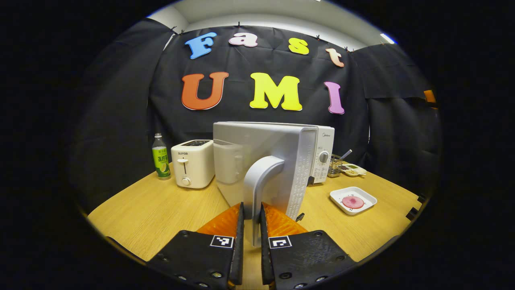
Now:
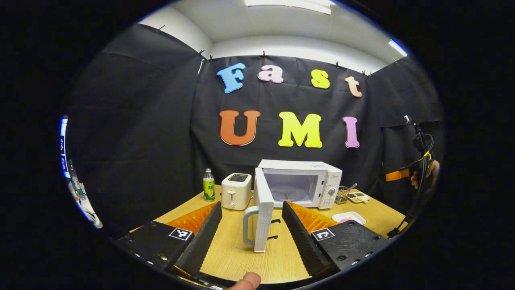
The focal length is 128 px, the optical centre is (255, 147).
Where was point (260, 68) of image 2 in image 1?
[233, 35]
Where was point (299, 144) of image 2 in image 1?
[275, 106]
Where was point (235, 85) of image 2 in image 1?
[202, 51]
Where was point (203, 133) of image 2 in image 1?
[163, 101]
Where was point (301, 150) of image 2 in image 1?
[278, 113]
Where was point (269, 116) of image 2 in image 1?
[239, 77]
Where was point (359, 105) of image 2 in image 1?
[341, 74]
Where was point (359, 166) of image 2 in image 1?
[346, 134]
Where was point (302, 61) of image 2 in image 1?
[280, 30]
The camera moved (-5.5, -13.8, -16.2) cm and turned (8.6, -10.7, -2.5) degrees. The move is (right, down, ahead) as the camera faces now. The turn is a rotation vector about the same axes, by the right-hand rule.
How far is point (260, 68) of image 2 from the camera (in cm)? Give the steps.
Match in image 1: (233, 35)
Lens distortion: too large to triangulate
Depth by eye ≈ 101.0 cm
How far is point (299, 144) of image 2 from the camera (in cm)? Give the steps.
Match in image 1: (275, 106)
Lens distortion: too large to triangulate
Depth by eye ≈ 96.7 cm
